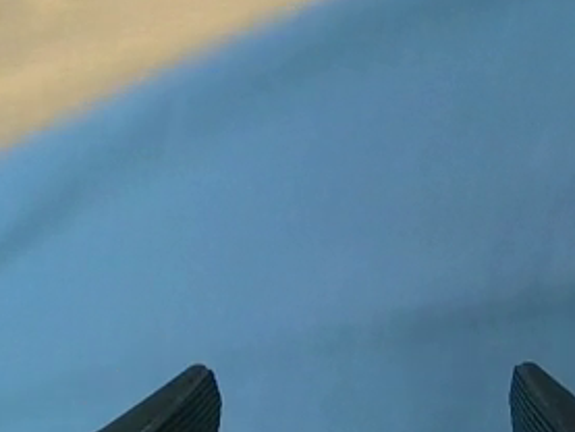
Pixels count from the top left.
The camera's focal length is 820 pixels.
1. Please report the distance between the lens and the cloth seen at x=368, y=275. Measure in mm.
It's 287 mm away.
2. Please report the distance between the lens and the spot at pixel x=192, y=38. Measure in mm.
It's 329 mm away.
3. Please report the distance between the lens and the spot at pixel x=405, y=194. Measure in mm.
It's 279 mm away.
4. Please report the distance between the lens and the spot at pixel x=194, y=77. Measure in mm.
It's 328 mm away.
